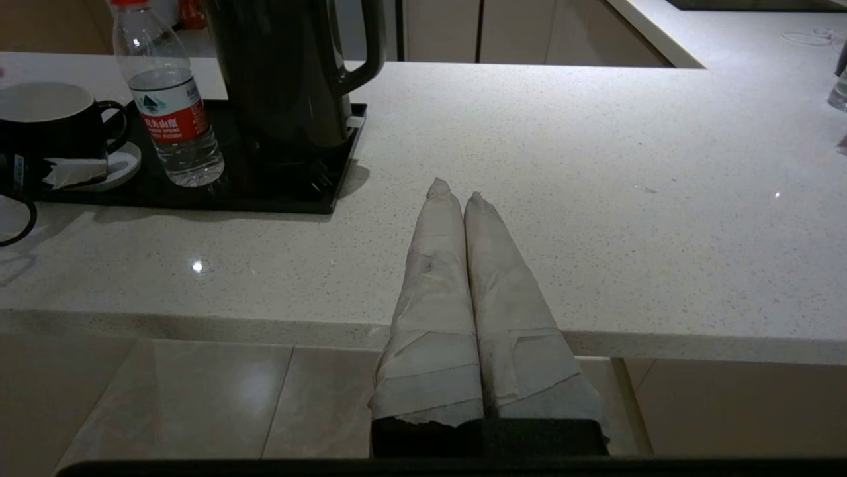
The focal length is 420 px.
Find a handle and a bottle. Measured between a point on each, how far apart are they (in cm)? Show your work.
Handle: at (354, 78), depth ~ 47.7 cm
Bottle: at (151, 55), depth ~ 39.9 cm
Offset across the image ~ 18.2 cm
Depth offset = 47.7 - 39.9 = 7.8 cm
Straight-line distance = sqrt(offset across the image**2 + depth offset**2) = sqrt(18.2**2 + 7.8**2) = 19.8 cm
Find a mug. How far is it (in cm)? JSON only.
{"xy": [51, 120], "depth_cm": 40.0}
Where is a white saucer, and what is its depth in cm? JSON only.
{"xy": [124, 159], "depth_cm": 47.3}
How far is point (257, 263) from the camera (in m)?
0.39
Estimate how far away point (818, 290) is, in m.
0.38
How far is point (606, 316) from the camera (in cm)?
35.8
